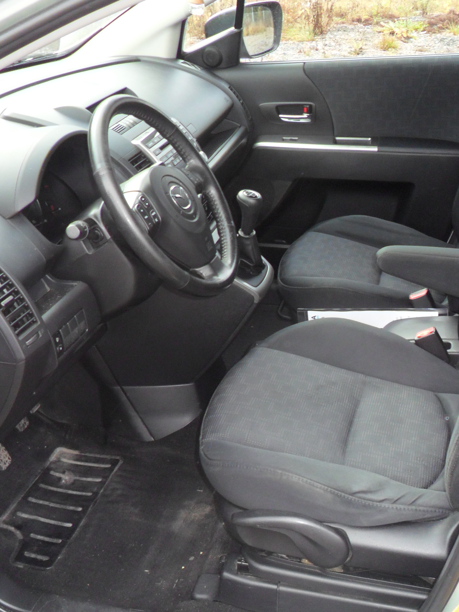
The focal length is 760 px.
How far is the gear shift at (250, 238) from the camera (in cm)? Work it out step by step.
Endpoints: (248, 189), (250, 275)
Real size ~ 19.3 cm
Apparent size = sqrt((250 - 248)**2 + (275 - 189)**2) = 86 px
Distance from the camera = focal length * real size / apparent size = 760 * 19.3 / 86 = 170.6 cm
